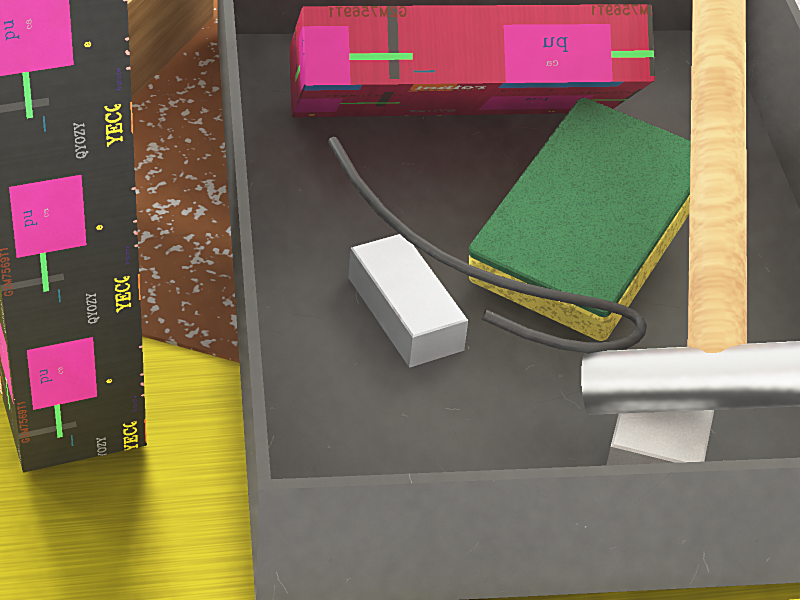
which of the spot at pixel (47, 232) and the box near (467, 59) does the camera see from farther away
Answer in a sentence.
The box near (467, 59) is further.
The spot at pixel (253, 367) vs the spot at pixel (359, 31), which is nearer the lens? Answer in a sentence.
The spot at pixel (253, 367) is closer.
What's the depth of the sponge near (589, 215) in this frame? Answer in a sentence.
The camera is 83.4 centimetres from the sponge near (589, 215).
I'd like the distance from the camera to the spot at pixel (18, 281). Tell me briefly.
67.8 centimetres from the camera.
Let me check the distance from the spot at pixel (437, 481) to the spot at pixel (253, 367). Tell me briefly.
approx 9.2 centimetres
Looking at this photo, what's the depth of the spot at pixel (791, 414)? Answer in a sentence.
It's roughly 80.6 centimetres from the lens.
